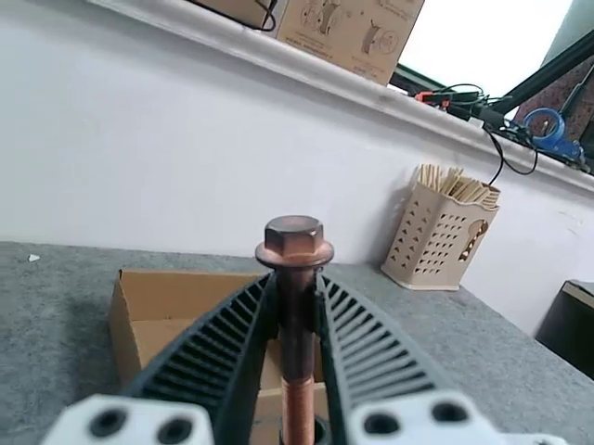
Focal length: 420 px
**Report the depth value at the copper bolt at (295, 243).
A. 6.3 cm B. 22.2 cm C. 11.8 cm**
C.

**Report the depth value at the surface at (172, 246).
A. 24.2 cm B. 51.4 cm**
B.

**Report the depth value at the surface at (513, 332).
A. 202.1 cm B. 119.7 cm C. 71.0 cm**
C.

